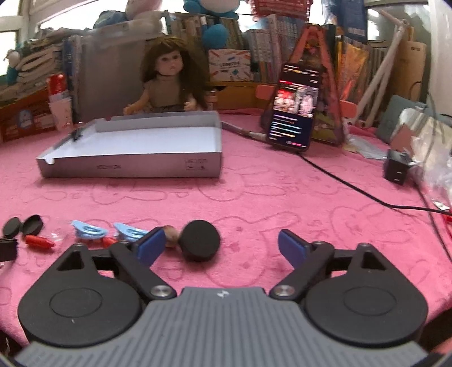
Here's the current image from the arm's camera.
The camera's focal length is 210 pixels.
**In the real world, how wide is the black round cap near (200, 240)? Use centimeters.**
About 3 cm.

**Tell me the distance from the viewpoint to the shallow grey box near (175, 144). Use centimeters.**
36 cm or so.

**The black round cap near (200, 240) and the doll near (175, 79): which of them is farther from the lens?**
The doll lies farther out.

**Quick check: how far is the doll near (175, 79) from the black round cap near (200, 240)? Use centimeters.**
roughly 44 cm

